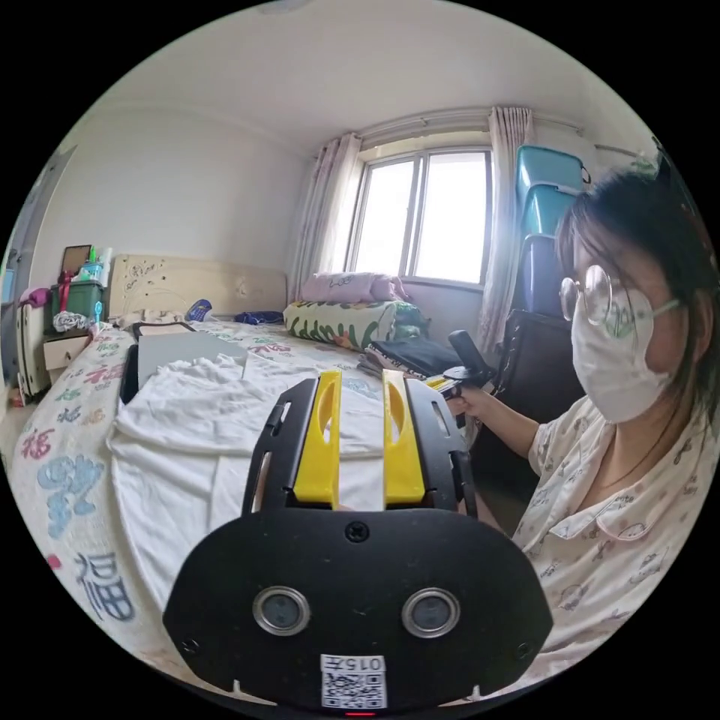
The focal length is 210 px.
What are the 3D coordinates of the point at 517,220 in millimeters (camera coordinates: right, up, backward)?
(1267, 1214, -1207)

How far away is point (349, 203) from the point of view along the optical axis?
2382 mm

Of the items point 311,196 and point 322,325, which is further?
point 311,196

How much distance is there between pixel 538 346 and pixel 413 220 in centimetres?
213.1

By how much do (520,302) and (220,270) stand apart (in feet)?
10.653

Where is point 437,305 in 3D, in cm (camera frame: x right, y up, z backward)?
(70.5, 58.9, -189.8)

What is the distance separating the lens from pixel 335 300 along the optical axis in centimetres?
176.6

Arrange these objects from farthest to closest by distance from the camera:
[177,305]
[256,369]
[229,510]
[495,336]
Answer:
[177,305]
[495,336]
[256,369]
[229,510]

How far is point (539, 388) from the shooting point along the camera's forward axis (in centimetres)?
86.8

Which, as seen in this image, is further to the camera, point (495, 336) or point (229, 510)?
point (495, 336)

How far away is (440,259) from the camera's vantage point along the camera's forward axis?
209.3cm

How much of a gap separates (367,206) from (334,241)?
79.9 centimetres

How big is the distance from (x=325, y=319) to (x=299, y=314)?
0.355 metres

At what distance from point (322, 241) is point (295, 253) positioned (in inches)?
21.32

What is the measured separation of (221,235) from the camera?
205.1cm

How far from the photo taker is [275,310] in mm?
3041

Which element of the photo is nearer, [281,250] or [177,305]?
[177,305]

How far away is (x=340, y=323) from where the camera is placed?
5.117 ft

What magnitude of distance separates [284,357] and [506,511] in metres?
1.620

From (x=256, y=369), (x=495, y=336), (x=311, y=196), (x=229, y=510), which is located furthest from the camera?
(x=311, y=196)

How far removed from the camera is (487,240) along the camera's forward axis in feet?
5.624

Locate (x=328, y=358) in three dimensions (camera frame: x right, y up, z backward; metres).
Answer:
(-0.209, 0.054, -1.224)

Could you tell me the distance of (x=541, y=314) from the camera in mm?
835
